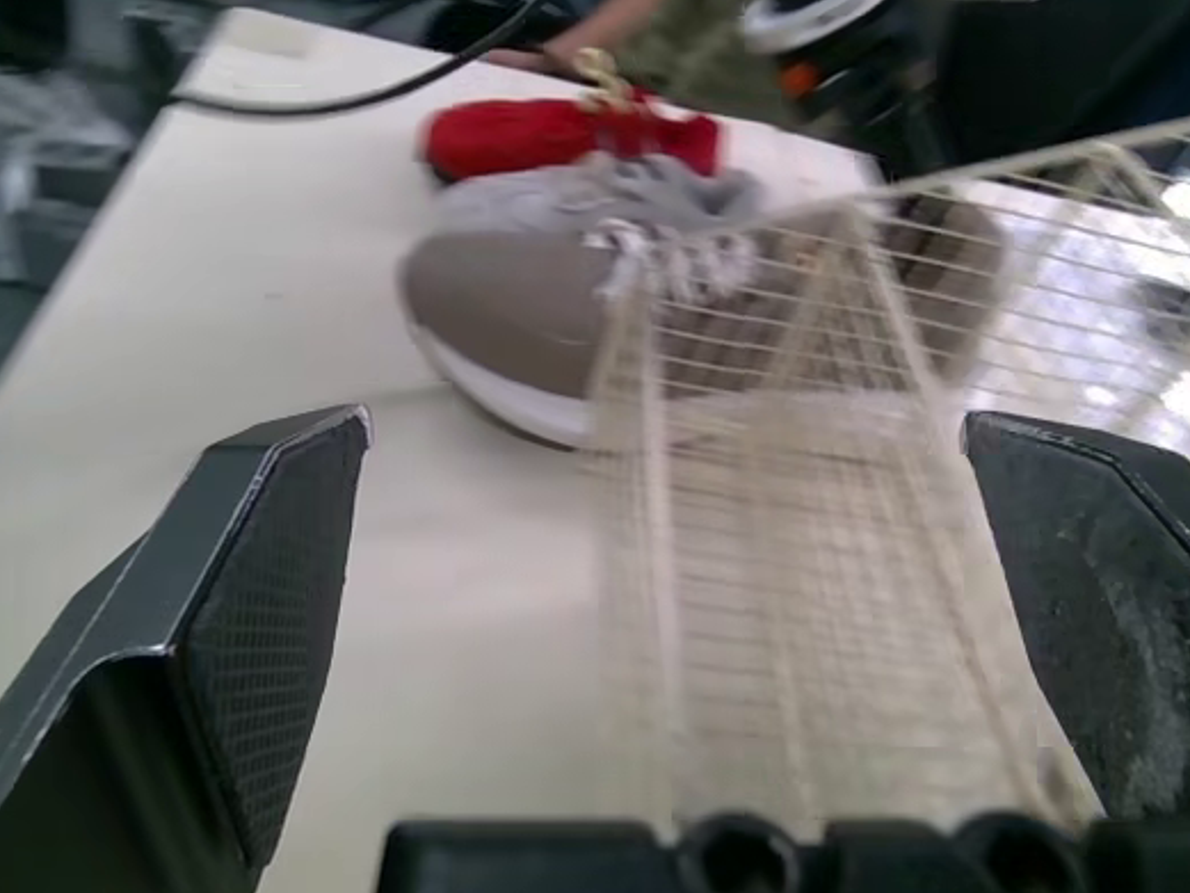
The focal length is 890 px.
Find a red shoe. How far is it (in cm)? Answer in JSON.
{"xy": [478, 138], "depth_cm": 46.4}
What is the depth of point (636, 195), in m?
0.420
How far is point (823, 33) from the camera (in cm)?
31.4
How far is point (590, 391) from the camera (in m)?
0.342
